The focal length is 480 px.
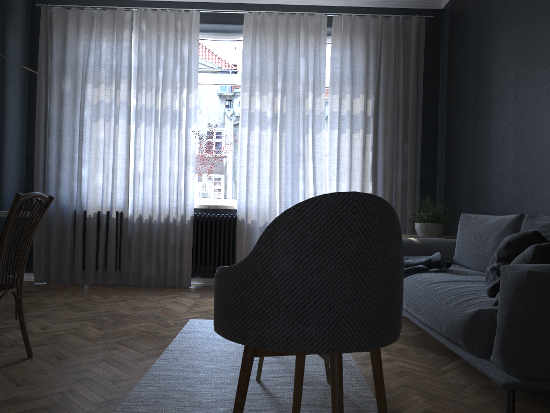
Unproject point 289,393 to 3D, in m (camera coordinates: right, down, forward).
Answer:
(0.06, 0.74, 1.97)

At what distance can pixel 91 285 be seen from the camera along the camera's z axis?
4.71m

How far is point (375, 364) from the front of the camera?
1601 mm

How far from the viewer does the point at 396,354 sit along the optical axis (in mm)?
2606

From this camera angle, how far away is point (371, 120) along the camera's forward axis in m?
4.79

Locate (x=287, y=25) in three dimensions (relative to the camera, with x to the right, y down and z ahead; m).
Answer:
(0.13, -1.88, 4.75)

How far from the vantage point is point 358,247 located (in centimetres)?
133

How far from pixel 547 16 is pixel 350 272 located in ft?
8.78

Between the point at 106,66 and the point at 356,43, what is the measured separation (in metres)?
2.52

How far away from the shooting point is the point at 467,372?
2333mm

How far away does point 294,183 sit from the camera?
472 cm

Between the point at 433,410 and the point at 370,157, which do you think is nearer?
the point at 433,410

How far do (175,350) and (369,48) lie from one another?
3550mm

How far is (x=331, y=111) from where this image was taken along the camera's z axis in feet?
15.7

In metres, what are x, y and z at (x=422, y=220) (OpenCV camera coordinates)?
(1.26, 0.05, 4.04)

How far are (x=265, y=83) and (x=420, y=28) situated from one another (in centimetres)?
166

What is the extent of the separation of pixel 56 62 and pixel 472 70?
3.96m

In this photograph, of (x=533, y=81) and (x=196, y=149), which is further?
(x=196, y=149)

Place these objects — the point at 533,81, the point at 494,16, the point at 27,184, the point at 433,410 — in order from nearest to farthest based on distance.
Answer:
the point at 433,410, the point at 533,81, the point at 494,16, the point at 27,184

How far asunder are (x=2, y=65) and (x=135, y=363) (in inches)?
142

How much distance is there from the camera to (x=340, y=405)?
136cm

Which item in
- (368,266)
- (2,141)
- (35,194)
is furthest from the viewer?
(2,141)

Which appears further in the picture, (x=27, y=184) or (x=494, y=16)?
(x=27, y=184)
